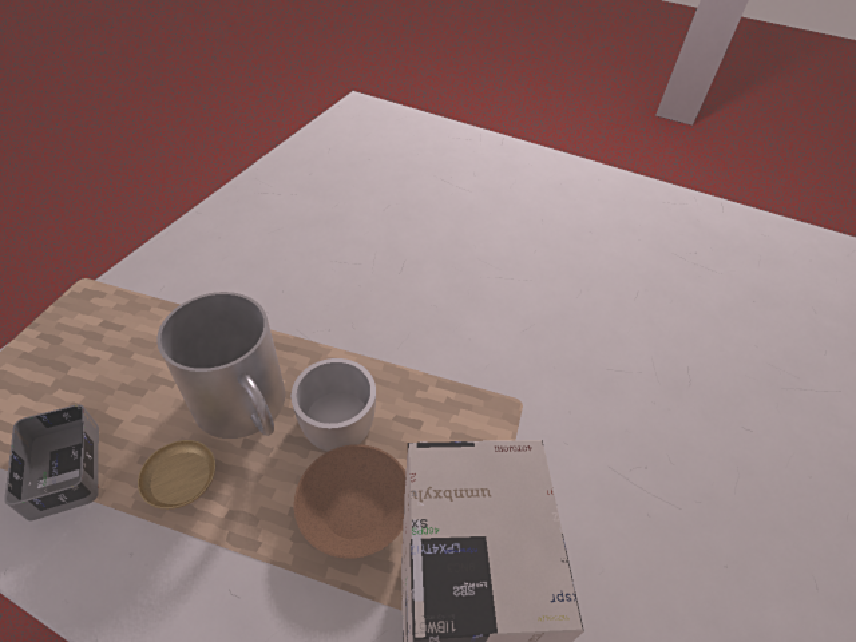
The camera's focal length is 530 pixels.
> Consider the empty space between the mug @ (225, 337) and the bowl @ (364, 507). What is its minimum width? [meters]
0.04 m.
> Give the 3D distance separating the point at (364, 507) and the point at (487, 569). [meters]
0.23 m.
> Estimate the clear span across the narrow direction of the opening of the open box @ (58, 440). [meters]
0.05 m.
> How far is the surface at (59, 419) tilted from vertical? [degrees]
0°.
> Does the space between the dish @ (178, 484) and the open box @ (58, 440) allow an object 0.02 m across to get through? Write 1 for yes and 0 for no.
1
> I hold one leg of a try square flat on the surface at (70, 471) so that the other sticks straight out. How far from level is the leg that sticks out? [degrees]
90°.
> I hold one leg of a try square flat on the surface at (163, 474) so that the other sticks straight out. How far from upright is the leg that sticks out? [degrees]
0°.
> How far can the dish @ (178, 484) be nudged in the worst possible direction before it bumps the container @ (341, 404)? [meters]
0.08 m.
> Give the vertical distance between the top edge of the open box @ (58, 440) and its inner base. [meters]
0.03 m.
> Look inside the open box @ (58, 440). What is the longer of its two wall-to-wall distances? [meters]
0.08 m.
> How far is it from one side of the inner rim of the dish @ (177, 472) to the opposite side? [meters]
0.06 m.
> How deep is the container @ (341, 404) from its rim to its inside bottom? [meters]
0.04 m.
